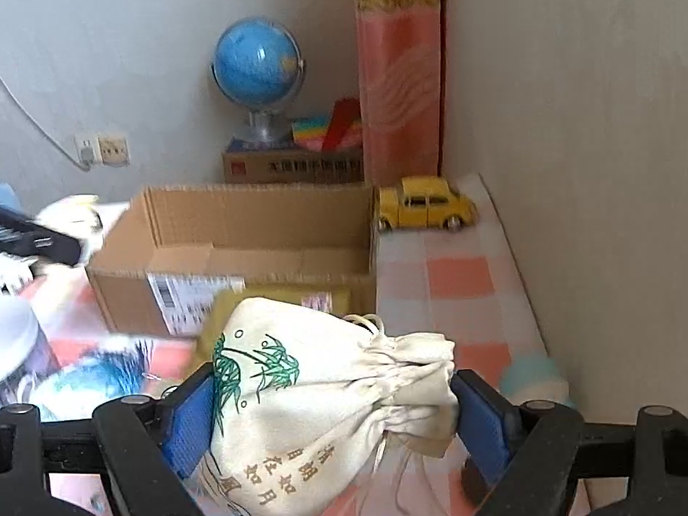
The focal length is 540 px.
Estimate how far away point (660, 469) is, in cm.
6.6
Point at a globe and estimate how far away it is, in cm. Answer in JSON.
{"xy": [256, 69], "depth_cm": 110.4}
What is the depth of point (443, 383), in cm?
12.7
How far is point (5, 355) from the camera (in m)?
0.316
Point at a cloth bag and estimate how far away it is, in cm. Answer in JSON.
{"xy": [312, 388], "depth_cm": 12.4}
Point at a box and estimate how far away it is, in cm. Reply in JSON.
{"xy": [184, 244], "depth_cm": 51.8}
